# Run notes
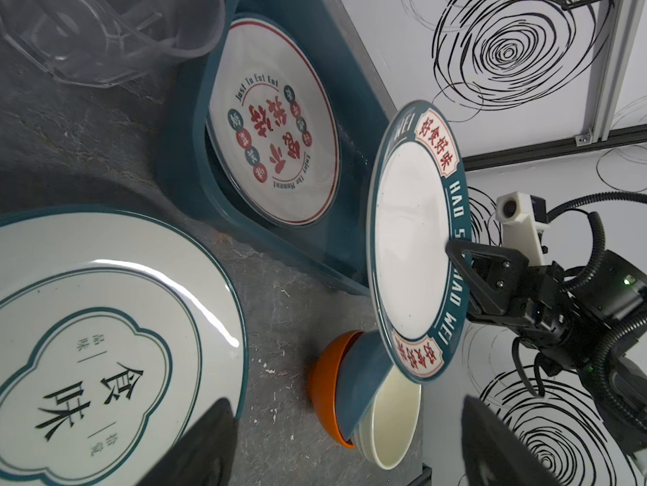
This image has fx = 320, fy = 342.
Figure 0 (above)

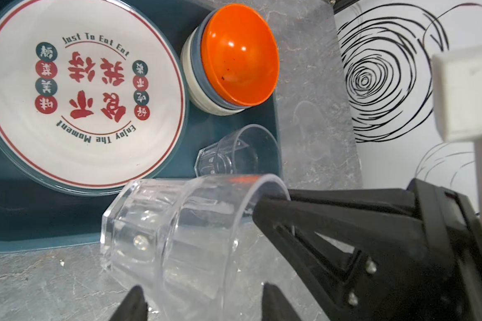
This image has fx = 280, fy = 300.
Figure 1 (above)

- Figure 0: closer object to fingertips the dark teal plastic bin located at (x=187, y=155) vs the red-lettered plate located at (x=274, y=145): the dark teal plastic bin
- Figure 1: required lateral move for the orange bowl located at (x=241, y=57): right
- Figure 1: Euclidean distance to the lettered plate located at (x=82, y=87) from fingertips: 0.251 m
